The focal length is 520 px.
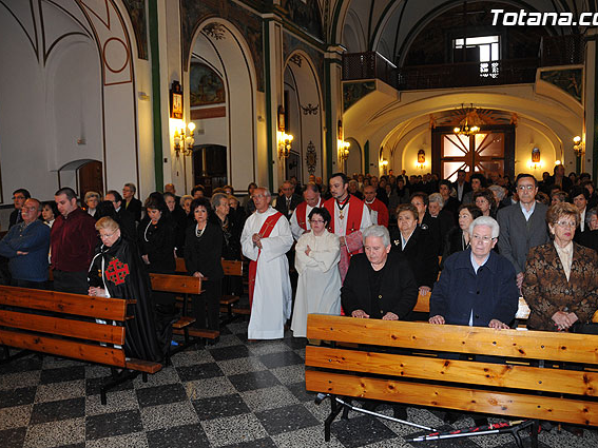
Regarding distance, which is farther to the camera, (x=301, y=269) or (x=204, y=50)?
(x=204, y=50)

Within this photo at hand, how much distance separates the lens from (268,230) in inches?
232

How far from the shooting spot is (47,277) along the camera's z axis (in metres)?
5.82

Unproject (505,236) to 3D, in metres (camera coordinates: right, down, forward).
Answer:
(2.00, 0.12, 5.03)

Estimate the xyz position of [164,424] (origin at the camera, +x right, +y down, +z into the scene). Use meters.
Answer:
(-0.99, 1.47, 3.85)

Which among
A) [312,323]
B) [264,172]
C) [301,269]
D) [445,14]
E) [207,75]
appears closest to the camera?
[312,323]

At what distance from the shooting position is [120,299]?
4288mm

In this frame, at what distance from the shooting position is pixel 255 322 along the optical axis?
226 inches

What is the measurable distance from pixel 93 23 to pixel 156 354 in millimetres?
7490

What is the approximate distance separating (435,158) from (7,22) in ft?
66.5

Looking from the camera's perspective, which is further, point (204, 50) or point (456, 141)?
point (456, 141)

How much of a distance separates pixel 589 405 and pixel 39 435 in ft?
11.9

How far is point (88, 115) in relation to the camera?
1167cm

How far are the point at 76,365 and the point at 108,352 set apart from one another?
106cm

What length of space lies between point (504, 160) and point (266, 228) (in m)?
22.7

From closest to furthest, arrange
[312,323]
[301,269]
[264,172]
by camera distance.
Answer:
[312,323] → [301,269] → [264,172]

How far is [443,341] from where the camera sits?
338 centimetres

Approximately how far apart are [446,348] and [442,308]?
42cm

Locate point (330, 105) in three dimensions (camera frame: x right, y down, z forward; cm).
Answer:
(106, -395, 1752)

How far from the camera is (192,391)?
4.42m

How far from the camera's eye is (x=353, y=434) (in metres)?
3.64

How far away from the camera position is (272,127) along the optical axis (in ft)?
44.4

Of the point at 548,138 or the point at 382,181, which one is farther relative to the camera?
the point at 548,138
